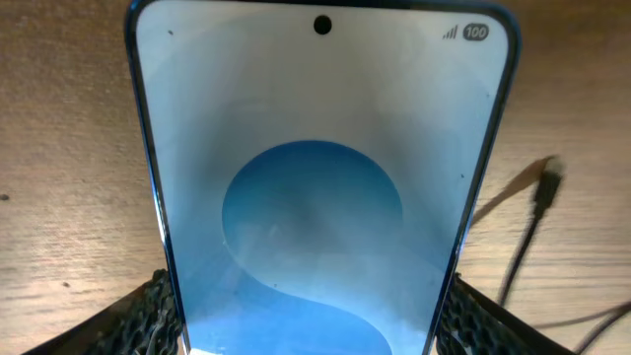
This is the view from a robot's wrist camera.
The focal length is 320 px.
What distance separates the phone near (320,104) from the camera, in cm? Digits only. 6.6
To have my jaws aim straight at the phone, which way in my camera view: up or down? up
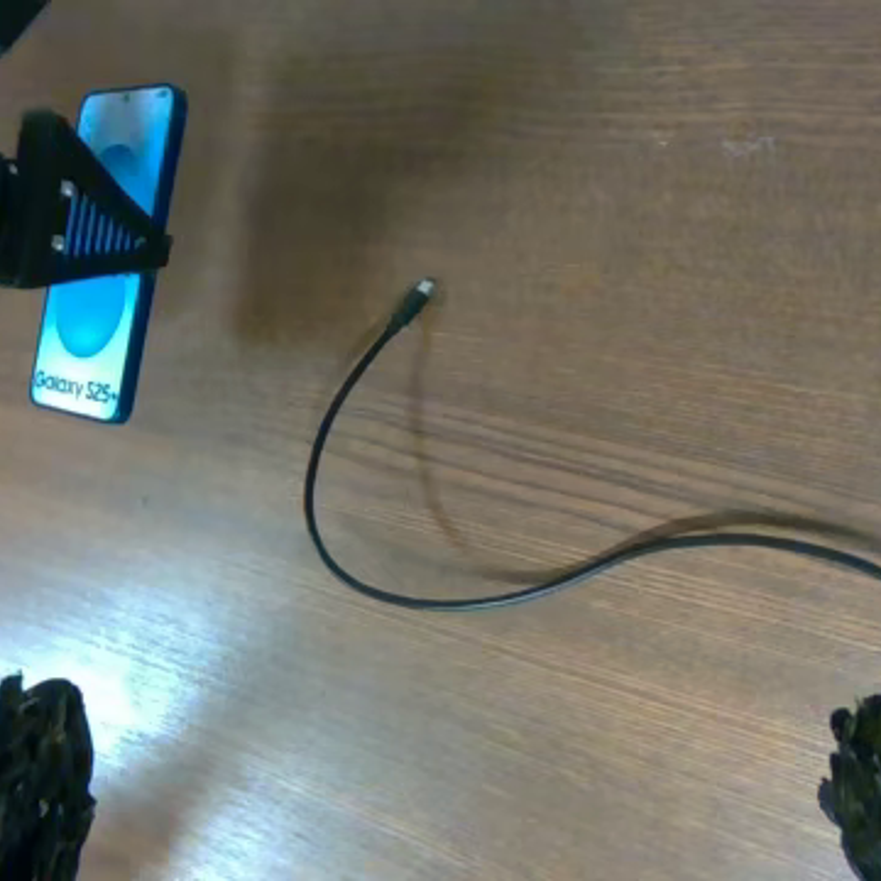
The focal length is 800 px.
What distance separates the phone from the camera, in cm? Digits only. 36.4
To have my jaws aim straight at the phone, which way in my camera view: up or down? up
